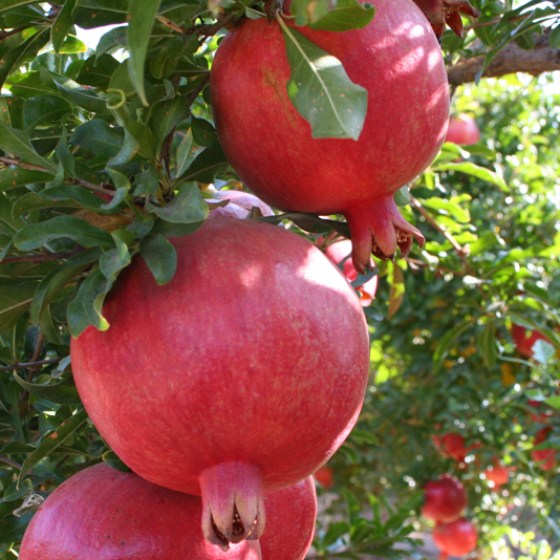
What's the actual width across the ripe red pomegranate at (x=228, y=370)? 93mm.
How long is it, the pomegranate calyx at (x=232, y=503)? 28mm.
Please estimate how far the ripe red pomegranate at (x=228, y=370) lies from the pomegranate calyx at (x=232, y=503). 43mm.
